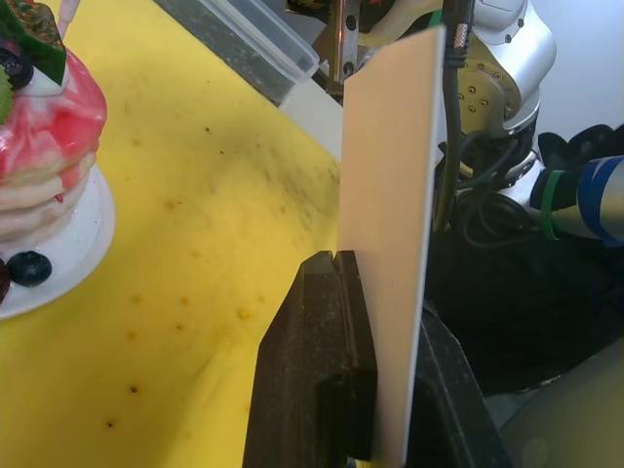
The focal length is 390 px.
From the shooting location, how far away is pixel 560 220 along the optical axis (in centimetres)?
29.7

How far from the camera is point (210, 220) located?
24.7cm

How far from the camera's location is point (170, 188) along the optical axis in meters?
0.241

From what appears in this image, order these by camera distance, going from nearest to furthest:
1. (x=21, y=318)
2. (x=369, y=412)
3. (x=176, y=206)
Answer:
1. (x=369, y=412)
2. (x=21, y=318)
3. (x=176, y=206)

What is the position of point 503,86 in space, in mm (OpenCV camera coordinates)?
(117, -90, 237)

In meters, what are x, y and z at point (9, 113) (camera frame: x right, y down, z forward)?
(-0.090, -0.034, 0.111)

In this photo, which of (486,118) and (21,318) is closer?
(21,318)

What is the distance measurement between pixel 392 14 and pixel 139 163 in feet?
0.547

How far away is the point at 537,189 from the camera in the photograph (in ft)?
1.009

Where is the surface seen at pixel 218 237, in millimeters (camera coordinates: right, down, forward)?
(-61, 4, 244)

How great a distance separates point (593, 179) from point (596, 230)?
37mm

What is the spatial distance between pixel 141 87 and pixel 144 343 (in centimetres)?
20.1

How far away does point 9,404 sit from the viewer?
128 mm

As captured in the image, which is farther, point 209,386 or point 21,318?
point 209,386

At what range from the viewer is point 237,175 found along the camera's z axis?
298 millimetres

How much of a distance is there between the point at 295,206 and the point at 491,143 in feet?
0.516

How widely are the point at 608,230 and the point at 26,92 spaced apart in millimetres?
337

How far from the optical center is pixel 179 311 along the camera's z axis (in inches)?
7.58

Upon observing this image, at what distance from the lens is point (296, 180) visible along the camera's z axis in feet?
1.161

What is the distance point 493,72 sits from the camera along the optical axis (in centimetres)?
23.2

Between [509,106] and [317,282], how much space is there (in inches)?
9.22

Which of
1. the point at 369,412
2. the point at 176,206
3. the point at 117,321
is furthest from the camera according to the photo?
the point at 176,206
